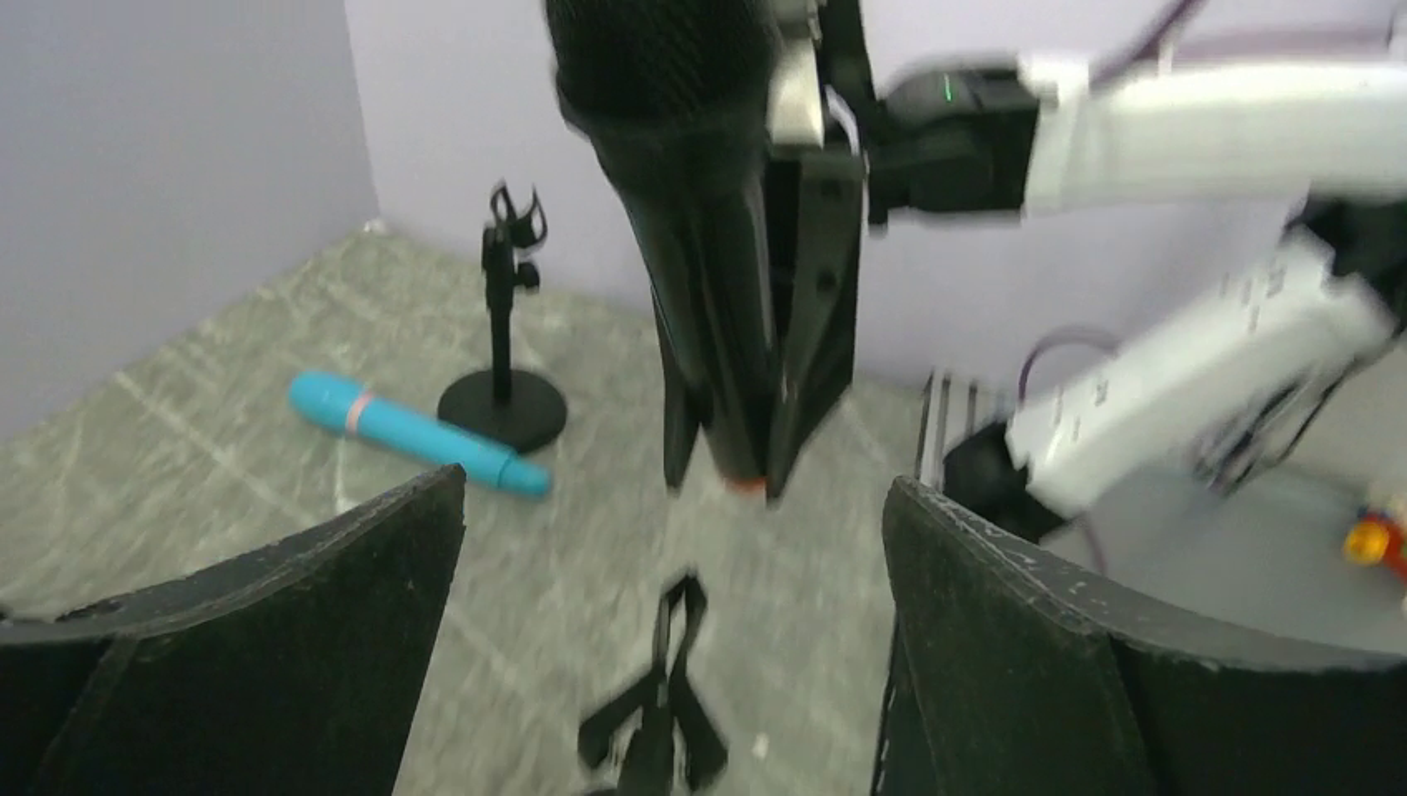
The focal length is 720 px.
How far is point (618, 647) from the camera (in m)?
0.503
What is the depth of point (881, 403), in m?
0.757
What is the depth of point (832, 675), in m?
0.509
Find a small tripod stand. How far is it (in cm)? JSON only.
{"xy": [505, 405], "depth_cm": 64.7}
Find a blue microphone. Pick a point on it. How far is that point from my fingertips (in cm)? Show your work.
Where the fingertips would meet: at (672, 486), depth ≈ 14.9 cm
Blue microphone: at (329, 398), depth ≈ 59.7 cm
Forward = object depth − fingertip depth = 59.7 − 14.9 = 44.8 cm
Right of the fingertips ≈ -30.6 cm
Down from the fingertips ≈ -2.1 cm
Straight-line distance = √(forward² + right² + down²) = √(44.8² + (-30.6)² + (-2.1)²) = 54.3 cm
